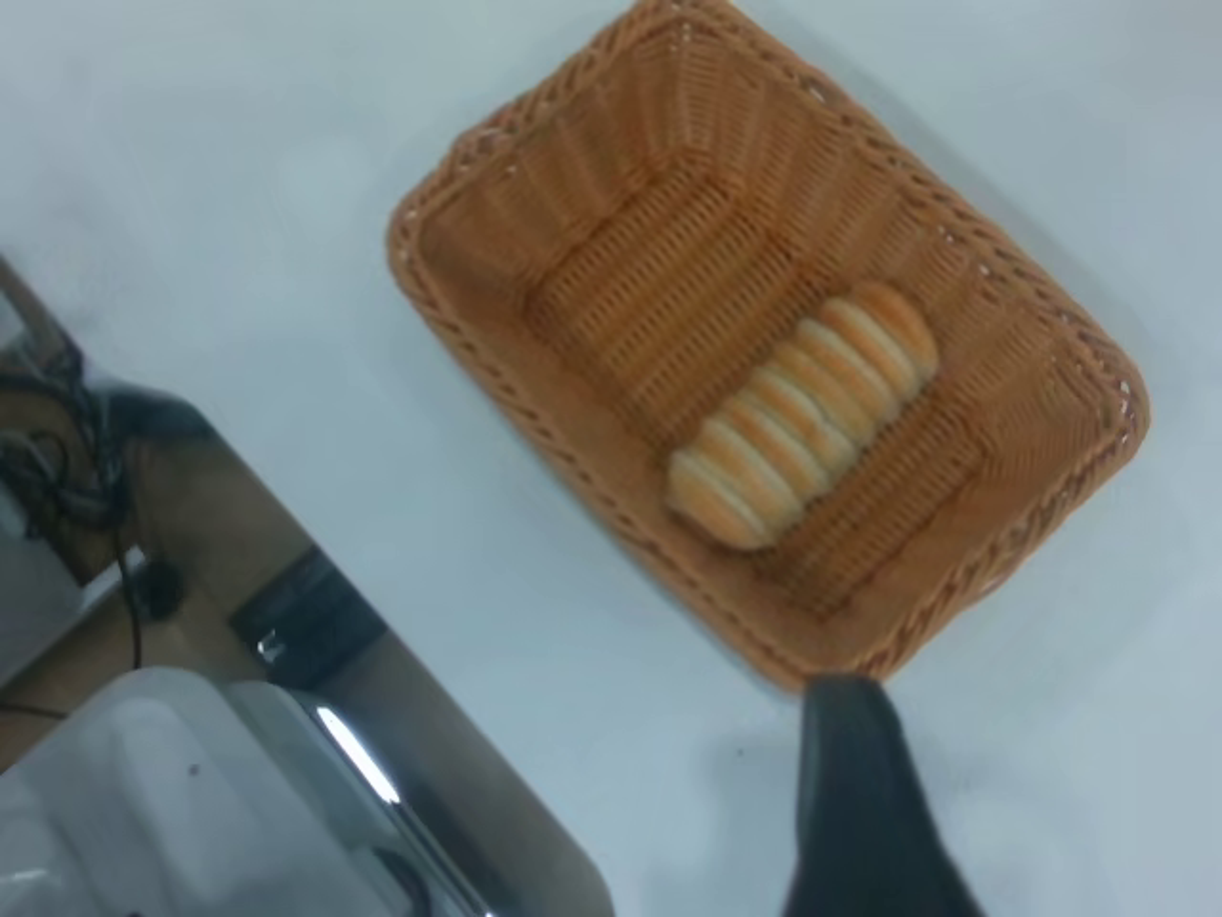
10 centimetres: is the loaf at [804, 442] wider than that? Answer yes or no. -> no
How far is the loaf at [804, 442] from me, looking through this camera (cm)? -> 51.7 centimetres
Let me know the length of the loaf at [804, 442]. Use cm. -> 14.1 centimetres
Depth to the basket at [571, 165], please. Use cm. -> 56.6 centimetres
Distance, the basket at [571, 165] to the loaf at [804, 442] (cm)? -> 17.8 centimetres
